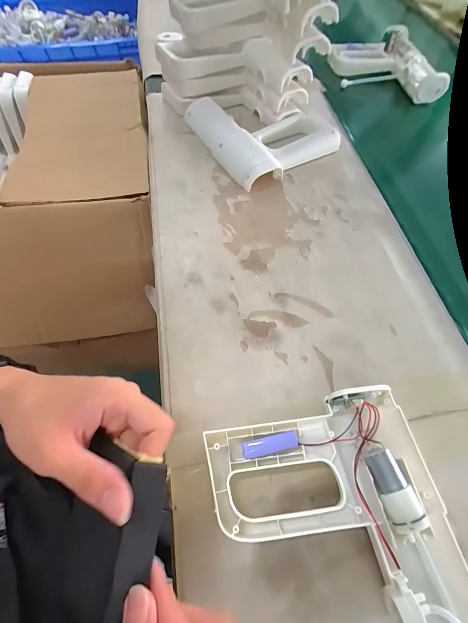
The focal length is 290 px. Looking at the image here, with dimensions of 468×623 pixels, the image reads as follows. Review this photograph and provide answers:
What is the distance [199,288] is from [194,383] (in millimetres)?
120

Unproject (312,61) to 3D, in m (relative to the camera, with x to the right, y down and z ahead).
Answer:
(0.197, -0.631, 0.739)

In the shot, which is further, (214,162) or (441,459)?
(214,162)

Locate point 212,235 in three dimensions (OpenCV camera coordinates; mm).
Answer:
(-30, -105, 404)

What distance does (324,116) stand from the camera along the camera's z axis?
0.506 m

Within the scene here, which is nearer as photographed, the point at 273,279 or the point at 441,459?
the point at 441,459

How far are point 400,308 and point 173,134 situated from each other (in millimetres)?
461

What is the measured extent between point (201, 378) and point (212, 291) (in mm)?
110

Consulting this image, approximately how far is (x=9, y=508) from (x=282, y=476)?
27.9 centimetres

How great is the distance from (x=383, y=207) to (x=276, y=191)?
0.153m

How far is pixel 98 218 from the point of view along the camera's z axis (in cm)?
44.8

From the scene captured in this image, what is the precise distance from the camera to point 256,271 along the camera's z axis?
37.8 cm

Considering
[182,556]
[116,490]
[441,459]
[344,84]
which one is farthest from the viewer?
[344,84]

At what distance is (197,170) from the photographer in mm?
462

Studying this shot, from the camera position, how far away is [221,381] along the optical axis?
1.021 ft

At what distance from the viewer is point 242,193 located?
44.4 centimetres

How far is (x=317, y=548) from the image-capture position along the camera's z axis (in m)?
0.248

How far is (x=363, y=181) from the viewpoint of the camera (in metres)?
0.434

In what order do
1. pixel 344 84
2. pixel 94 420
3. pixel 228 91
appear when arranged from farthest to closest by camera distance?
1. pixel 344 84
2. pixel 228 91
3. pixel 94 420

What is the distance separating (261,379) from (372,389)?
0.357 ft

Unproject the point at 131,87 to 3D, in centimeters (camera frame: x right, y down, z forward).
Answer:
(-22.2, -48.6, 63.3)

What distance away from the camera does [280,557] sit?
0.808ft

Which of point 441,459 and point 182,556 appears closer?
point 182,556
